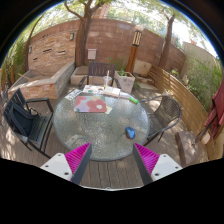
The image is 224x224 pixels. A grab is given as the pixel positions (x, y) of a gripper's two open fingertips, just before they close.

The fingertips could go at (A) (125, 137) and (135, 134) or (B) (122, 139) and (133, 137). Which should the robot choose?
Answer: A

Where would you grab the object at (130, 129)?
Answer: [[123, 130], [135, 135]]

